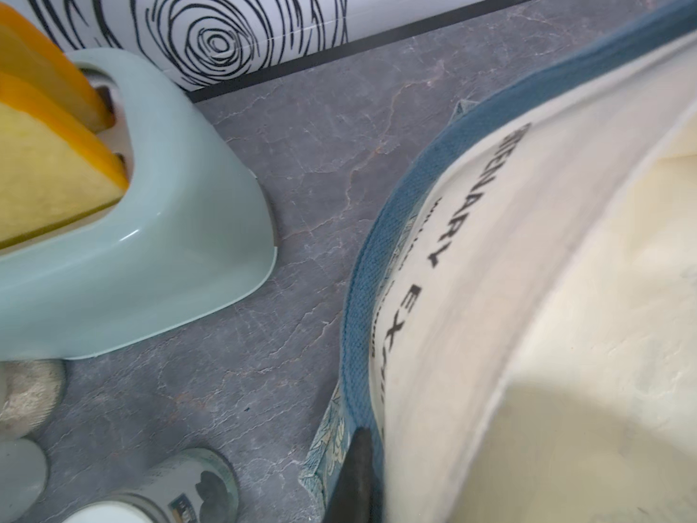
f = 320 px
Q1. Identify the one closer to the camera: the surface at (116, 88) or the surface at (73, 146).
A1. surface at (73, 146)

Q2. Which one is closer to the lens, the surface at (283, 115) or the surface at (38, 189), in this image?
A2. surface at (38, 189)

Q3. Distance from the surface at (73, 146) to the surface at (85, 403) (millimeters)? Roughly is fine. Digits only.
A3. 268

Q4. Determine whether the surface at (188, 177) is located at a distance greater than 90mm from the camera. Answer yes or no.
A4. Yes

